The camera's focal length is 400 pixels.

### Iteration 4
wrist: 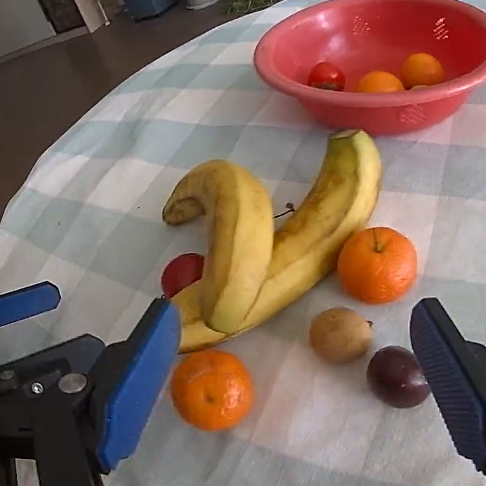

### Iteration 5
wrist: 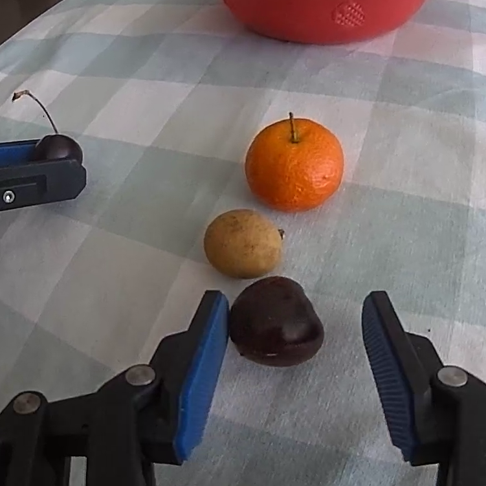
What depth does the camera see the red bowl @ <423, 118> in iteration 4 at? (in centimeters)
Approximately 24.5 cm.
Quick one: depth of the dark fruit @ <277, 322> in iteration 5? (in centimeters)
Approximately 10.3 cm.
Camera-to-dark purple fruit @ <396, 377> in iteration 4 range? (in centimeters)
Approximately 14.3 cm.
